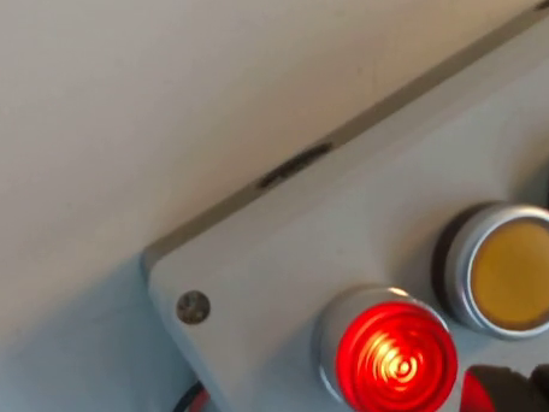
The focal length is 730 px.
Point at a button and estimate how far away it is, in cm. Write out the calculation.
Position in the image: (505, 266)
Opposite edges: (485, 331), (527, 205)
Size in the image = √((527 − 485)² + (331 − 205)²) = 133 px
Physical size ≈ 2.6 cm
Depth = focal length × physical size / size in the image = 730 × 2.6 / 133 = 14.3 cm
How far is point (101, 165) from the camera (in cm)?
20.2
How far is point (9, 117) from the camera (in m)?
0.196
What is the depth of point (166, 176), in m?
0.206
